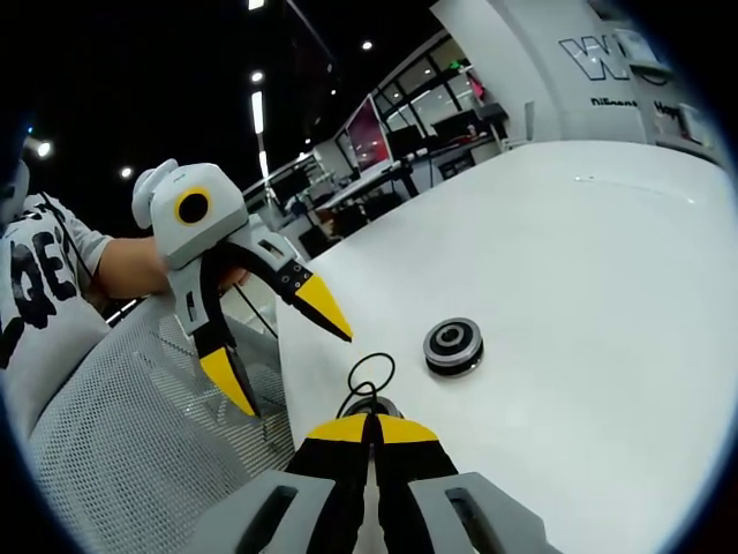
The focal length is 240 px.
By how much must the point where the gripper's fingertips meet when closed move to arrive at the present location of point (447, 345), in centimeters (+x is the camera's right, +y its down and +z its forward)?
(4.5, -2.7, 2.4)

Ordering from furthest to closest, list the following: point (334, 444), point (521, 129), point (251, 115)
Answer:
1. point (251, 115)
2. point (521, 129)
3. point (334, 444)

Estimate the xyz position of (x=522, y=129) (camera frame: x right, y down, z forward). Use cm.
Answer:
(128.4, -138.4, 143.1)

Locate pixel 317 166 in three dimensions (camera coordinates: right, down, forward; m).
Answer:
(-0.967, -2.233, 3.852)

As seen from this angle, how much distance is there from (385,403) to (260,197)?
4672 millimetres

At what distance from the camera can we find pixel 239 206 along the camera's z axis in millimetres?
151

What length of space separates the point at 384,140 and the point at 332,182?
3.17m

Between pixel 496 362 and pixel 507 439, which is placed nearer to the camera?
pixel 507 439

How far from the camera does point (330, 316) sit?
0.15 m

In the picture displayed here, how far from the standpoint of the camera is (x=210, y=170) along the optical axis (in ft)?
0.41

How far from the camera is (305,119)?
3091 millimetres

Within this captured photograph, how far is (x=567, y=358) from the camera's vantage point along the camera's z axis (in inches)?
4.42

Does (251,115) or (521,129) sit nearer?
(521,129)

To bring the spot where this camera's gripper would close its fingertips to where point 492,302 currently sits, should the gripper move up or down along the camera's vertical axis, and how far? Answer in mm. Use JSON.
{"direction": "up", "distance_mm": 53}

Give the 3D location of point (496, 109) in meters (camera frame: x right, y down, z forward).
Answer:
(1.119, -1.650, 1.515)

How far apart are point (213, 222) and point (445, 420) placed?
0.20m

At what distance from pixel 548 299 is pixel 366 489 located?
0.19 meters

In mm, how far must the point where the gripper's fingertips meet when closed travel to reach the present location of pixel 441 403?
43

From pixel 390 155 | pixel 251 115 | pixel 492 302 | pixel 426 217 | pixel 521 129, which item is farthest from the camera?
pixel 251 115

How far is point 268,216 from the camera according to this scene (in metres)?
3.73

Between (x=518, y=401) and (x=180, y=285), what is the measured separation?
24.0 cm

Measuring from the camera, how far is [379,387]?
0.17m

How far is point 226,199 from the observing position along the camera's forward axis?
0.459ft

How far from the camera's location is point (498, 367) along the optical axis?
138 millimetres

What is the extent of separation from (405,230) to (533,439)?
40.2cm

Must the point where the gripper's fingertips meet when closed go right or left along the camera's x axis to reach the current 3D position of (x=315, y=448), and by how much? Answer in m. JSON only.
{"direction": "left", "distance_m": 0.023}

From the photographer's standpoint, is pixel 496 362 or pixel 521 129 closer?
pixel 496 362
